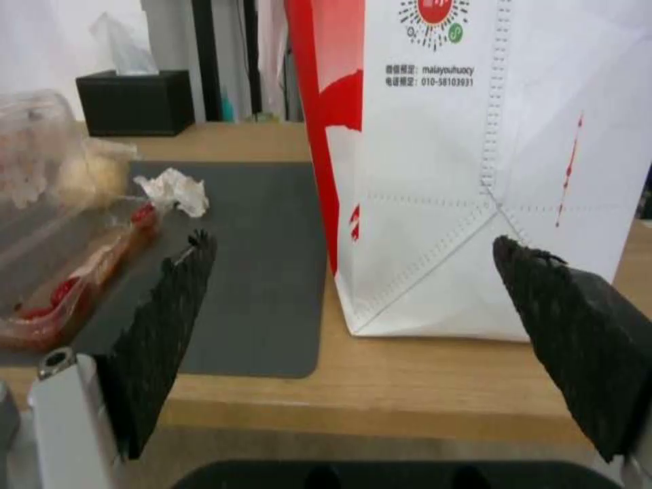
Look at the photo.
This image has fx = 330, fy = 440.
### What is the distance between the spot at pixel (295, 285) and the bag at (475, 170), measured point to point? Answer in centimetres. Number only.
19

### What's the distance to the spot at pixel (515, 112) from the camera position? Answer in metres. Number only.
0.22

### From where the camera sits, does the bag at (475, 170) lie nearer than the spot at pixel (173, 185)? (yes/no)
Yes.

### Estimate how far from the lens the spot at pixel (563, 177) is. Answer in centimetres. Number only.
22

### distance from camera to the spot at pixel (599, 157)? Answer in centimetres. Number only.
22

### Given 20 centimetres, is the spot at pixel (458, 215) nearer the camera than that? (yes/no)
No.

